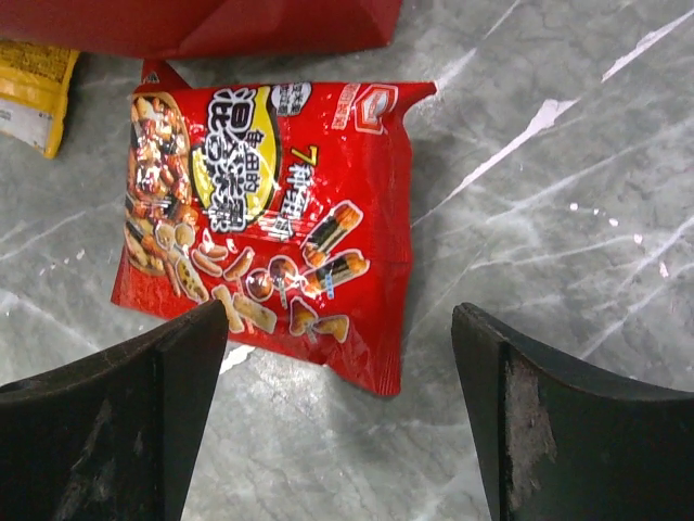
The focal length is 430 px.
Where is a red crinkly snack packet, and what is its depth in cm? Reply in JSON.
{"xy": [268, 195], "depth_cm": 15.0}
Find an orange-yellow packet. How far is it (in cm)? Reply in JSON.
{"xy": [35, 71], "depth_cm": 23.6}
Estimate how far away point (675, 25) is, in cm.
14.3
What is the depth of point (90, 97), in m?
0.243
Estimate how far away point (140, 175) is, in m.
0.169
